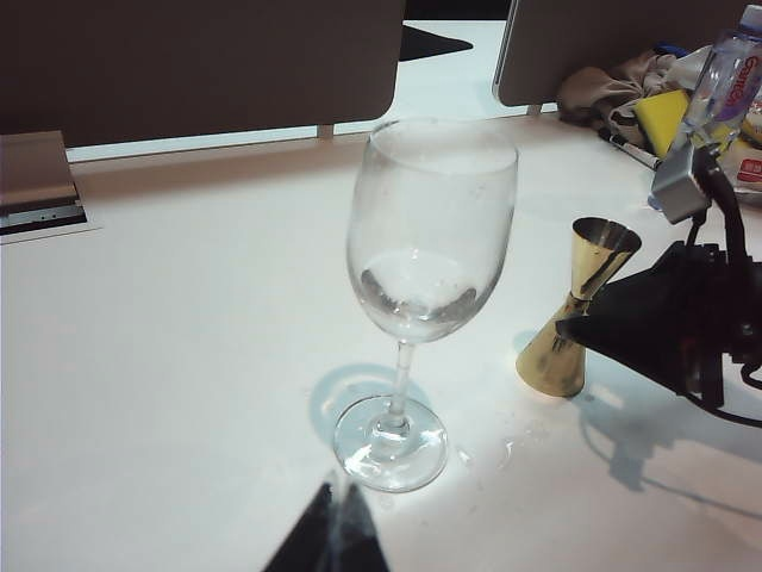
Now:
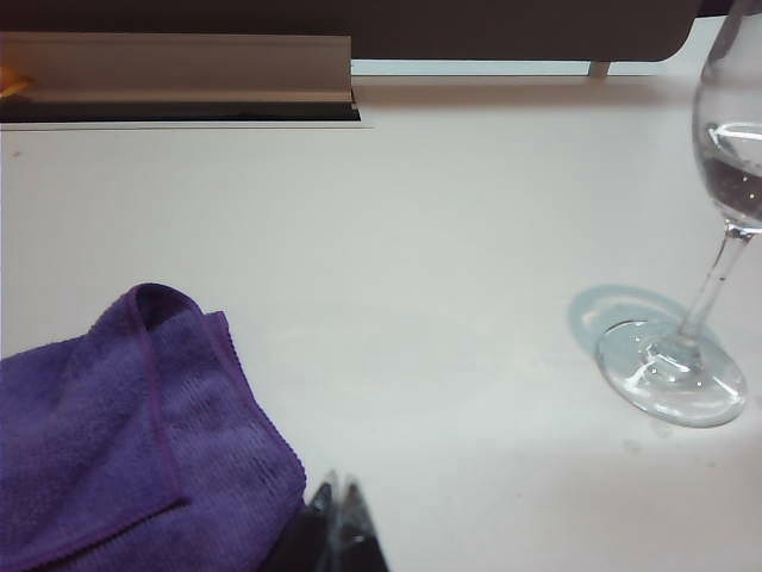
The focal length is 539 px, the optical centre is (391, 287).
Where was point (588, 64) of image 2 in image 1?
[315, 128]
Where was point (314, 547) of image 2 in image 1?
on the gripper
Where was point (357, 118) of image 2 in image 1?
[83, 218]
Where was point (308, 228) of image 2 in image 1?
[35, 372]
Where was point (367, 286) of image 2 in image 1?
[108, 430]
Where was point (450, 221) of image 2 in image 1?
[193, 329]
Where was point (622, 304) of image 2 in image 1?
[352, 384]
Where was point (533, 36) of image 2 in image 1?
[257, 110]
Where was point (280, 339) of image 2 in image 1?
[14, 521]
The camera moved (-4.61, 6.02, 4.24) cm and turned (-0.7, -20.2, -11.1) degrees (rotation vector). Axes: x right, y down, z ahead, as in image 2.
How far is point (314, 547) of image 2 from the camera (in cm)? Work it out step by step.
In image 1: it moves with the camera, so can't triangulate
Estimated depth ≈ 8.0 cm
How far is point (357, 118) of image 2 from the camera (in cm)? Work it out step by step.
In image 1: (83, 218)
Lens distortion: small
Corrected for the turn = (83, 218) rotated by (0.7, 20.2, 11.1) degrees = (316, 185)
Disparity in y = 185 - 118 = 67 px
Pixels from centre = 185 - 287 = -102 px
Depth = (focal length × move down - pixels from centre × move ahead) / disparity = (539 × 6.02 - (-102) × 4.24) / 67 = (3244.78 - (-432.48)) / 67 = 3677.26 / 67 = 54.9 cm
